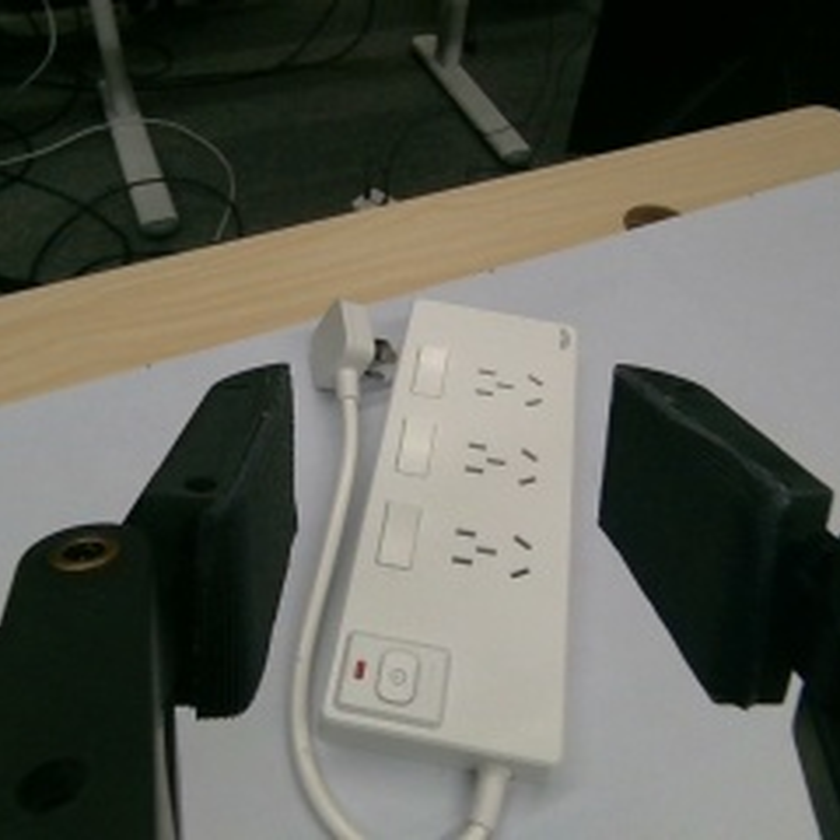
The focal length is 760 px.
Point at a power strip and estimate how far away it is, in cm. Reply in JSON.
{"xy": [463, 526], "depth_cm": 31.1}
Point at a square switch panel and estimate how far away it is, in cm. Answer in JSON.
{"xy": [390, 677], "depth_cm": 27.0}
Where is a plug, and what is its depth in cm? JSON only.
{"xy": [344, 348], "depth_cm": 35.4}
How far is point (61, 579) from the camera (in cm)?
6.9
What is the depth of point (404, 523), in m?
0.31
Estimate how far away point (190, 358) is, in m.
0.39
